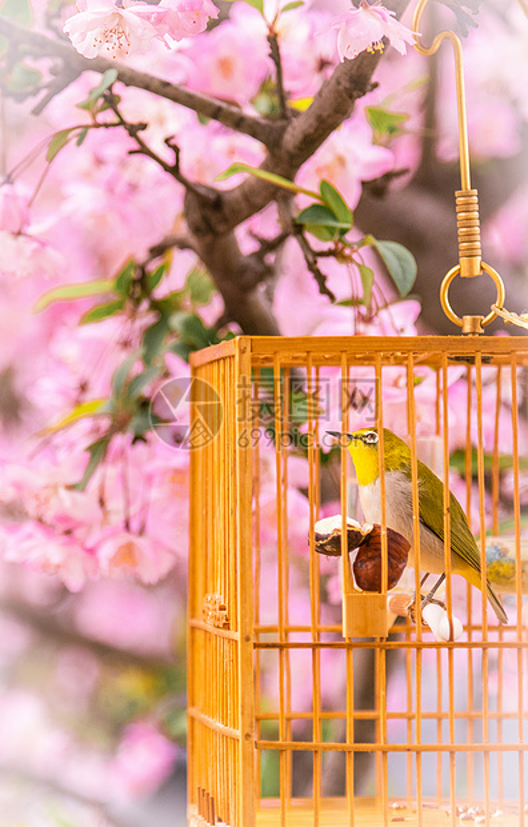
Along its longest axis, the bird at [426, 508] measures 10 cm.
Edge to edge, the metal ring at [447, 300] spans 3 cm.
For the pink blossom at [142, 759], the width is 4 cm.
